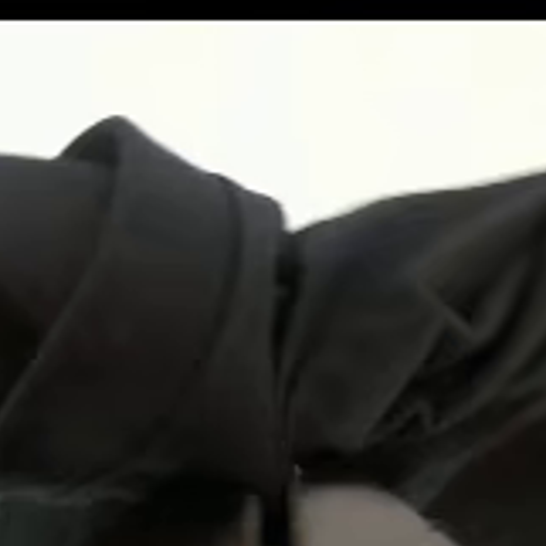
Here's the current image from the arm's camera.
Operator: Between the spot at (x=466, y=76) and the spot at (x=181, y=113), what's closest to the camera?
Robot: Pretty sure it's the spot at (x=181, y=113).
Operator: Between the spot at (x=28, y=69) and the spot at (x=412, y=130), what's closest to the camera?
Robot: Pretty sure it's the spot at (x=28, y=69).
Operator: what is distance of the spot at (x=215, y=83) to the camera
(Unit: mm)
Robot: Somewhere near 306 millimeters.
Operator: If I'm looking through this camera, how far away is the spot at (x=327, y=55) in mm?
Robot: Somewhere near 324 millimeters.
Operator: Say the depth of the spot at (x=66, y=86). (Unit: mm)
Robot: Somewhere near 284 millimeters.
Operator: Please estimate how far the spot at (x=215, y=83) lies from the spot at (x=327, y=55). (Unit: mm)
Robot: That's roughly 49 millimeters.
